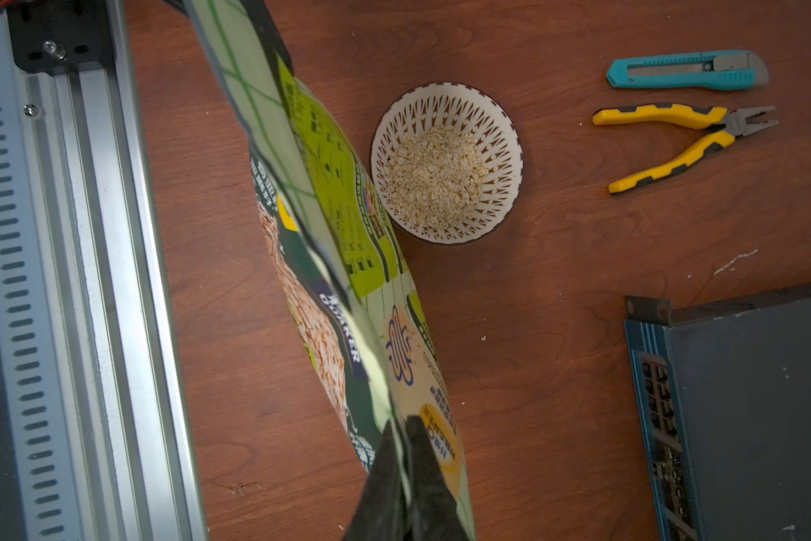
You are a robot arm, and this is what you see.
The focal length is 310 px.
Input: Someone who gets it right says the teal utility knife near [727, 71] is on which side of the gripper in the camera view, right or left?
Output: Right
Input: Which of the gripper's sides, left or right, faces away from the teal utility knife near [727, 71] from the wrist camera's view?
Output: Left
